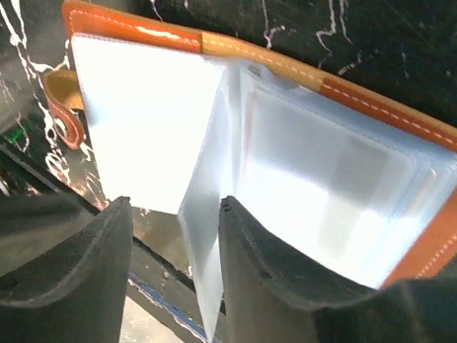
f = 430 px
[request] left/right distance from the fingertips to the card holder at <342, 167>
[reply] right by 5.3 centimeters
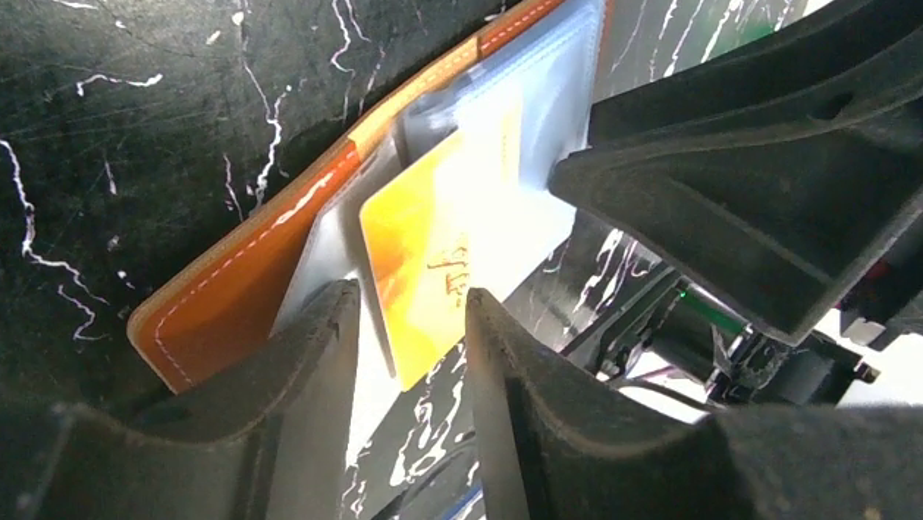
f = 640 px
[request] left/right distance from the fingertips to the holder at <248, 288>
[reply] left by 3.3 centimeters
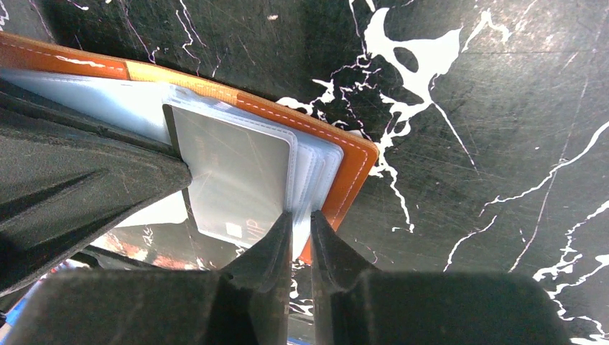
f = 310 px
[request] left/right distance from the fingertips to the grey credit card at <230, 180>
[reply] left by 3.3 centimeters
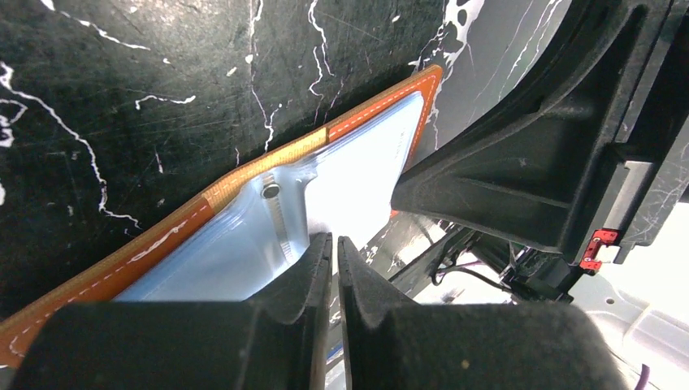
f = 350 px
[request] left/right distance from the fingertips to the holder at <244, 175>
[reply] left by 2.6 centimeters
